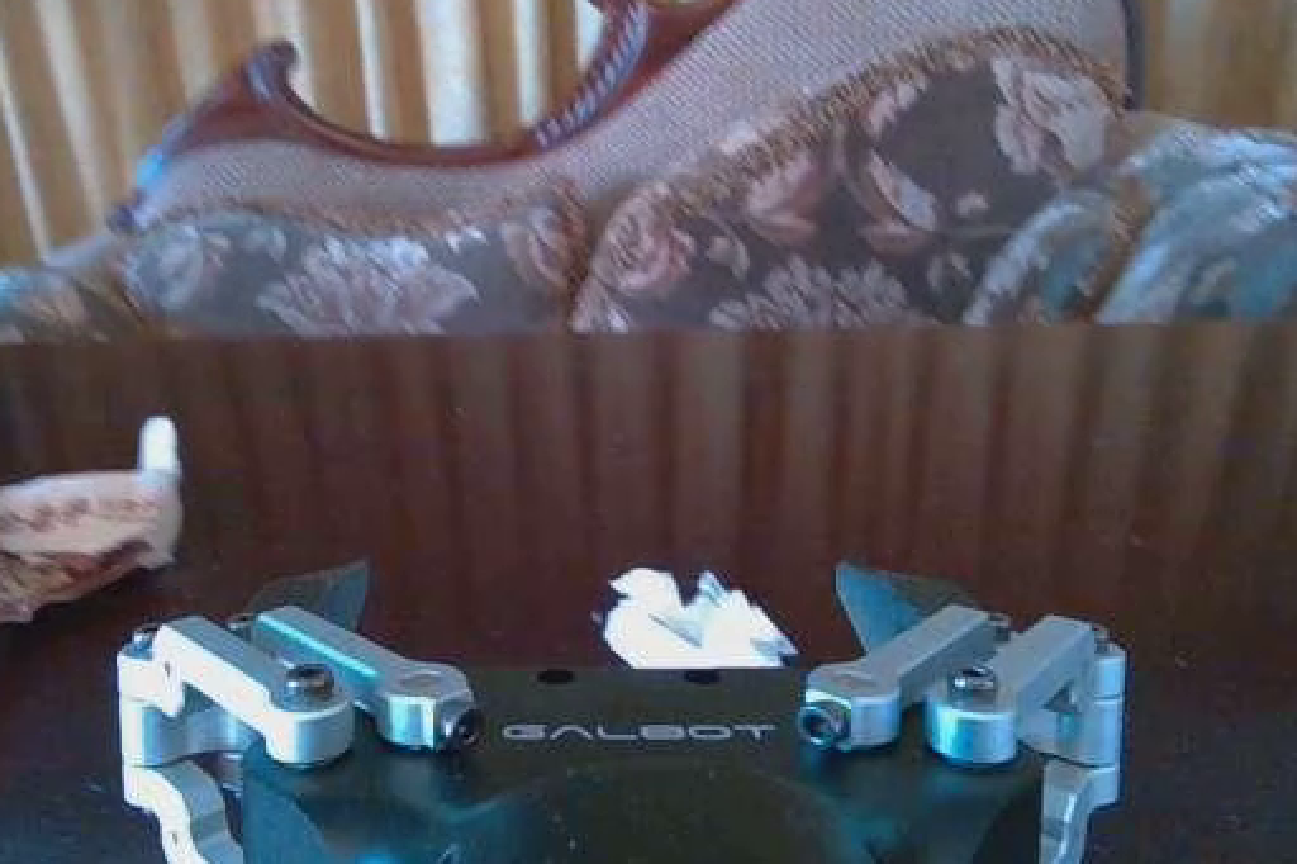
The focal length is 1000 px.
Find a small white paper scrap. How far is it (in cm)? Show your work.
Pixel: (654, 627)
Edges: (606, 618), (768, 618)
Span in pixels = 768 - 606 = 162 px
Physical span ≈ 4.7 cm
Depth = focal length · physical span / span in pixels = 1000 · 4.7 / 162 = 29.0 cm
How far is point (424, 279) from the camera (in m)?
1.46
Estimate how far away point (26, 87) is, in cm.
225.2
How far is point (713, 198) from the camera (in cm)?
137.5
